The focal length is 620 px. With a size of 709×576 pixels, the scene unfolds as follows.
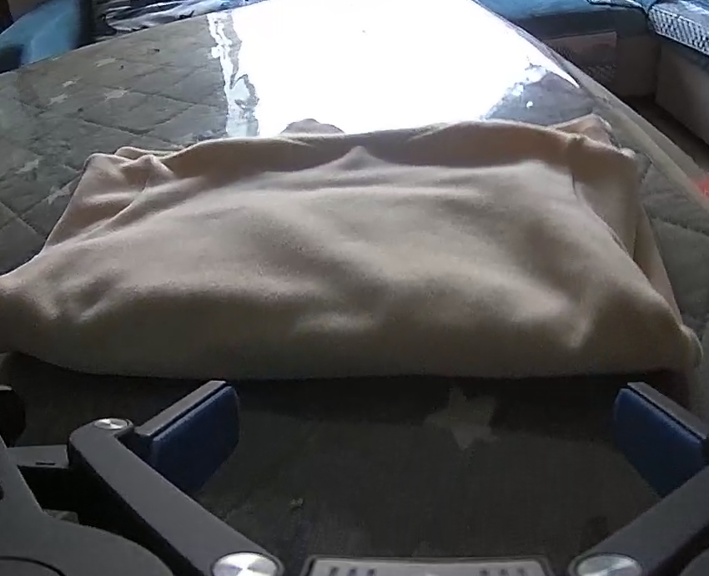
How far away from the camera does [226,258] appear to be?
9.34 inches

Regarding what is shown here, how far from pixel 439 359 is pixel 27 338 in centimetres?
16.5

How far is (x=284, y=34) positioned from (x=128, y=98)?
0.157m

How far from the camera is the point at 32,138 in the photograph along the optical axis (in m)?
0.442

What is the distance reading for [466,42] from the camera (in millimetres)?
448

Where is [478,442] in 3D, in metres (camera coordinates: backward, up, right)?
(-0.190, -0.049, 0.038)

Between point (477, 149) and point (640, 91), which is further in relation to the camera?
point (640, 91)

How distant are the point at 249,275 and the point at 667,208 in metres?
0.188

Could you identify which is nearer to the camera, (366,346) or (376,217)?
(366,346)

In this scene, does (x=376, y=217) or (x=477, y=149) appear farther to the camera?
(x=477, y=149)

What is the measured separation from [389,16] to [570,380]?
0.437 m

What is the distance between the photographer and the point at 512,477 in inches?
7.02

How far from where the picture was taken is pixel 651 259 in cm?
21.9

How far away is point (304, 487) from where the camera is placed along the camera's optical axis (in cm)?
18.7

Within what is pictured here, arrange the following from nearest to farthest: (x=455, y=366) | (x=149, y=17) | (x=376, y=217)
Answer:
(x=455, y=366) < (x=376, y=217) < (x=149, y=17)

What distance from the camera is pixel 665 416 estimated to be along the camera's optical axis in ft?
0.332

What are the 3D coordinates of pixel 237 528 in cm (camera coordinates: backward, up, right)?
(-17.8, -7.3, -3.7)

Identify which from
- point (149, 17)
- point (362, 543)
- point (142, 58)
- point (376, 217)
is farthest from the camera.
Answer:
point (149, 17)

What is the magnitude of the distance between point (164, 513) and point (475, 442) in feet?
0.446

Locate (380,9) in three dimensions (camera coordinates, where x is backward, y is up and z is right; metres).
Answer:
(-0.548, 0.264, 0.021)

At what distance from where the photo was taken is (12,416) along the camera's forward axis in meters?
0.177

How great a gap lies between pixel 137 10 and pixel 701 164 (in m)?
1.669

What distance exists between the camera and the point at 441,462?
0.614ft
